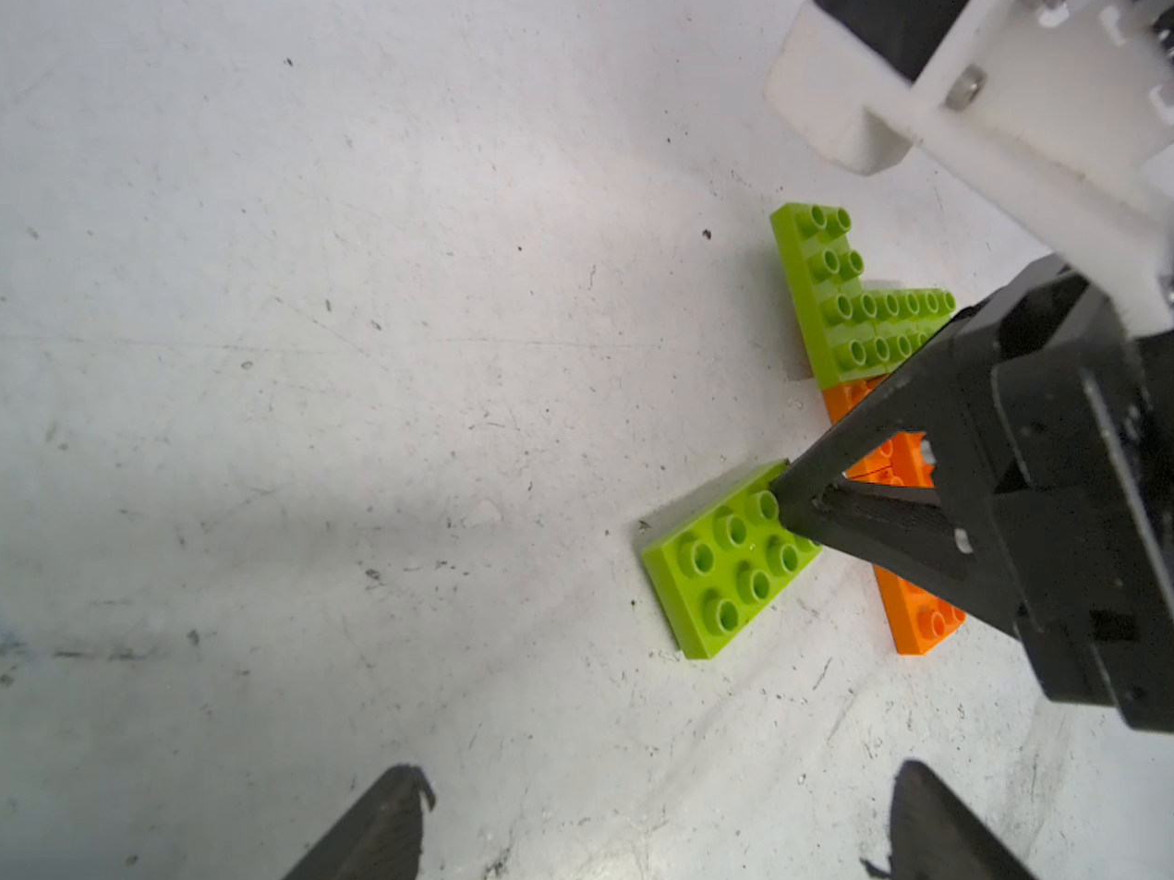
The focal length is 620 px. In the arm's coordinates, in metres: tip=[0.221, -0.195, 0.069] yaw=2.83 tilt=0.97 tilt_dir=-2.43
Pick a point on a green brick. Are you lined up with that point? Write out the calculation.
Green brick: at (727, 561)
Going straight down, the gripper lands at: (479, 746)
Offset right in the image ≈ 0.067 m
Offset up in the image ≈ 0.040 m
Image right, in the arm's axes = (cos(yaw), sin(yaw)) = (cos(2.83), sin(2.83)) = (-0.952, 0.307)
Image up, in the arm's axes = (-sin(yaw), cos(yaw)) = (-0.307, -0.952)
Move = offset right · image right + offset up · image up = 0.067 · (-0.952, 0.307) + 0.040 · (-0.307, -0.952) = (-0.076, -0.018) m
Target = tip + move = (0.221, -0.195) + (-0.076, -0.018) = (0.145, -0.213) m
Distance to move = √((-0.076)² + (-0.018)²) = 0.078 m
Lined up (within 0.02 m)? 0.078 ≥ 0.02, so no
